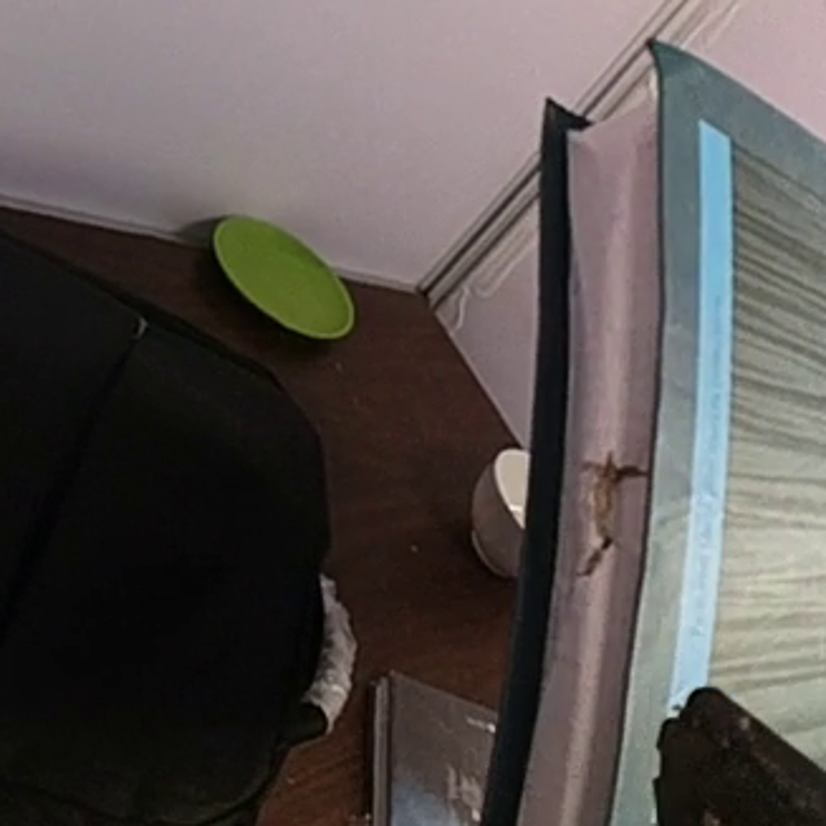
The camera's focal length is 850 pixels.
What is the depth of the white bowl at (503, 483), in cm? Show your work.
True span ≈ 9.8 cm
Opposite edges: (494, 571), (503, 450)
Span in pixels = √((503 − 494)² + (571 − 450)²) = 121 px
Distance from the camera = focal length × true span ÷ span in pixels = 850 × 9.8 ÷ 121 = 68.8 cm
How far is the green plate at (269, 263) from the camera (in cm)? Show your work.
True span ≈ 15.2 cm
Opposite edges: (224, 219), (342, 337)
Span in pixels = √((342 − 224)² + (337 − 219)²) = 167 px
Distance from the camera = focal length × true span ÷ span in pixels = 850 × 15.2 ÷ 167 = 77.4 cm
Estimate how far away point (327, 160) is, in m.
0.791
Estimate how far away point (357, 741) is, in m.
0.455
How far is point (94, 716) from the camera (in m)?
0.260
